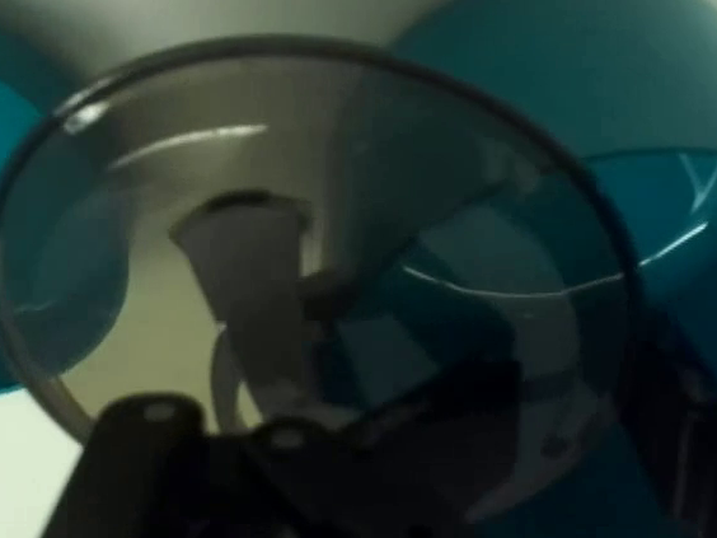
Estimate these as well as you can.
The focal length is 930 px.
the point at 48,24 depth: 20.5cm
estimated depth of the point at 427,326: 15.5cm
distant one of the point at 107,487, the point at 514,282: The point at 514,282
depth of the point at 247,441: 11.7cm
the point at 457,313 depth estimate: 15.4cm
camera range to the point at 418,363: 15.6cm
